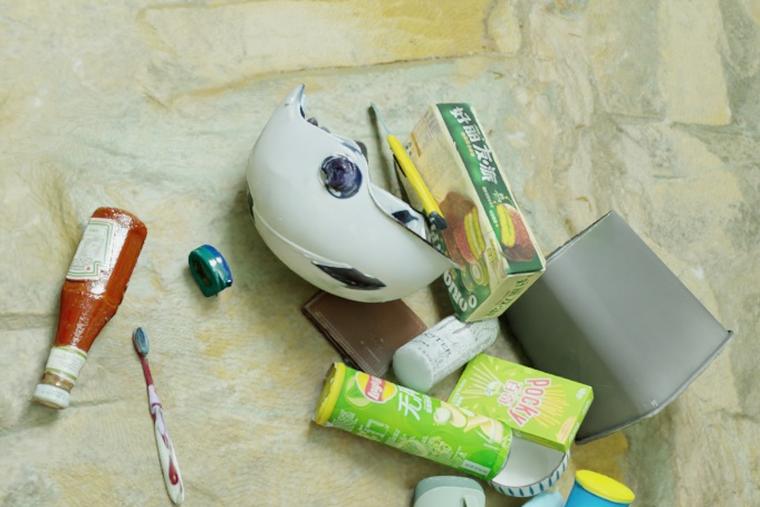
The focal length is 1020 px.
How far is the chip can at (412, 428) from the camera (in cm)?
114.4
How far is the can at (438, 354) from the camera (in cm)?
120.4
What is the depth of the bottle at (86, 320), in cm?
101.4
